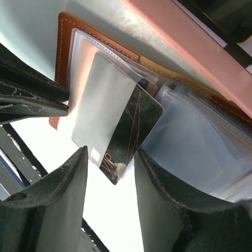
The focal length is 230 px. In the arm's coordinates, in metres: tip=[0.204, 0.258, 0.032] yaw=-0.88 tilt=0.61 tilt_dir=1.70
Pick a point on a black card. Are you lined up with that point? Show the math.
Black card: at (135, 128)
Spot straight below the gripper: (114, 148)
Gap right in the image ≈ 0.014 m
Gap up in the image ≈ 0.022 m
Image right, in the arm's axes = (cos(yaw), sin(yaw)) = (cos(-0.88), sin(-0.88)) = (0.637, -0.771)
Image up, in the arm's axes = (-sin(yaw), cos(yaw)) = (0.771, 0.637)
Move = gap right × image right + gap up × image up = 0.014 × (0.637, -0.771) + 0.022 × (0.771, 0.637) = (0.026, 0.003) m
Goal = tip + move = (0.204, 0.258) + (0.026, 0.003) = (0.230, 0.261) m
Length of the move = √(0.026² + 0.003²) = 0.026 m
Lined up (within 0.02 m)? 0.026 ≥ 0.02, so no
